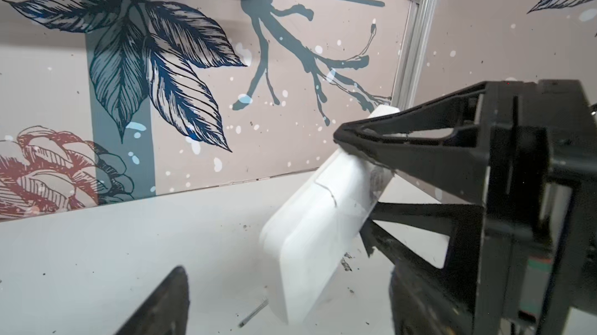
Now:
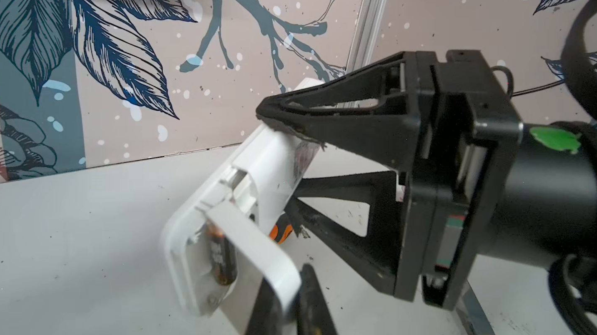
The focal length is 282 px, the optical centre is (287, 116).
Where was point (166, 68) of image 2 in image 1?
[221, 107]
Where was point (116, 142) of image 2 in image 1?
[180, 173]
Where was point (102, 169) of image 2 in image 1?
[170, 197]
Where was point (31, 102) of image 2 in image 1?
[117, 141]
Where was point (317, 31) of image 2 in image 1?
[358, 65]
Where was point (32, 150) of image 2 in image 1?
[116, 179]
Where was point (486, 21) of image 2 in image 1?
[541, 45]
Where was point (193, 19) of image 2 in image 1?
[243, 64]
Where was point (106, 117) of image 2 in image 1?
[173, 152]
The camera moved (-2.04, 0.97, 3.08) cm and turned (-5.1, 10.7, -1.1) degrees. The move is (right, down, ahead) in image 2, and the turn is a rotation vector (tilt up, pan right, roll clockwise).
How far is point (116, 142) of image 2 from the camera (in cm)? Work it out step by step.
Match in image 1: (180, 173)
Lens distortion: small
Without the rotation = (180, 173) rotated by (5.1, -10.7, 1.1) degrees = (115, 149)
Shift in y = 149 - 142 = 7 px, too small to triangulate
Estimated depth ≈ 45.7 cm
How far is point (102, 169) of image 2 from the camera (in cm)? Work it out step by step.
Match in image 1: (170, 197)
Lens distortion: small
Without the rotation = (170, 197) rotated by (5.1, -10.7, 1.1) degrees = (104, 174)
Shift in y = 174 - 169 = 5 px, too small to triangulate
Estimated depth ≈ 40.9 cm
